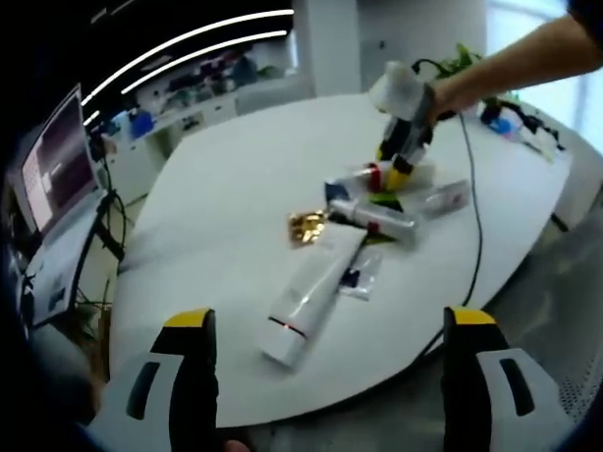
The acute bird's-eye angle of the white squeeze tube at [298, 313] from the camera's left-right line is 58°.
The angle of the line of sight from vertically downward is 46°.
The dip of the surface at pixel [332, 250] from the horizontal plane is 8°.
